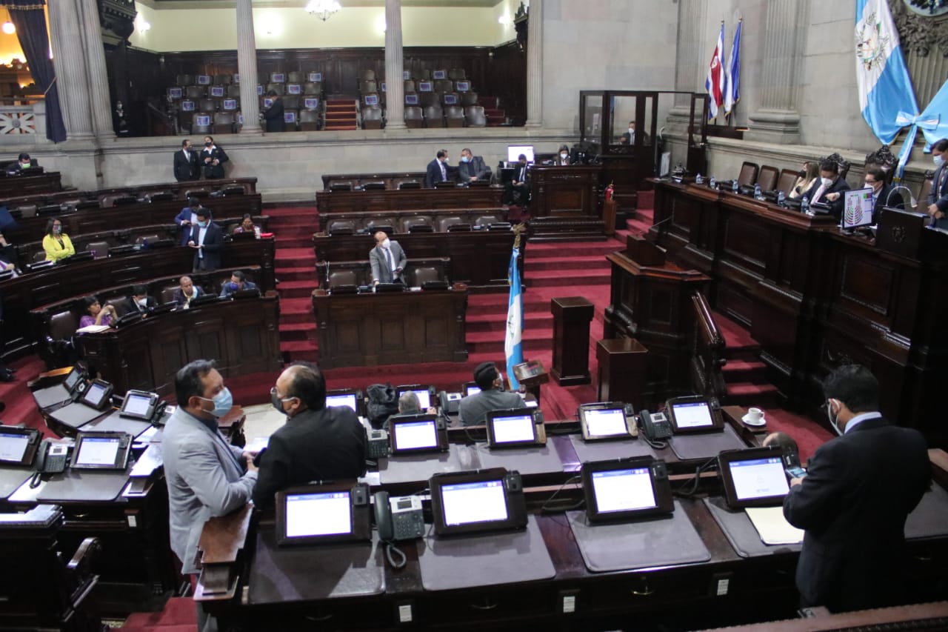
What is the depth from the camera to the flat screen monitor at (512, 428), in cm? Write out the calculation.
Edges: (486, 428), (536, 428)
Real size across the view ≈ 27.5 cm
Size in the image = 536 − 486 = 50 px
Focal length ≈ 740 px
Depth = focal length × real size / size in the image = 740 × 27.5 / 50 = 407.0 cm
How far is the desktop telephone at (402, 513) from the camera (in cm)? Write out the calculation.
Edges: (386, 491), (386, 542)
Real size across the view ≈ 20.3 cm
Size in the image = 542 − 491 = 51 px
Depth = focal length × real size / size in the image = 740 × 20.3 / 51 = 294.5 cm
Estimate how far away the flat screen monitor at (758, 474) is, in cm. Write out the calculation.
Edges: (721, 477), (790, 477)
Real size across the view ≈ 31.4 cm
Size in the image = 790 − 721 = 69 px
Depth = focal length × real size / size in the image = 740 × 31.4 / 69 = 336.8 cm
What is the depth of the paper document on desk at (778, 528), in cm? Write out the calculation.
Edges: (745, 509), (801, 542)
Real size across the view ≈ 27.9 cm
Size in the image = √((801 − 745)² + (542 − 509)²) = 65 px
Depth = focal length × real size / size in the image = 740 × 27.9 / 65 = 317.6 cm
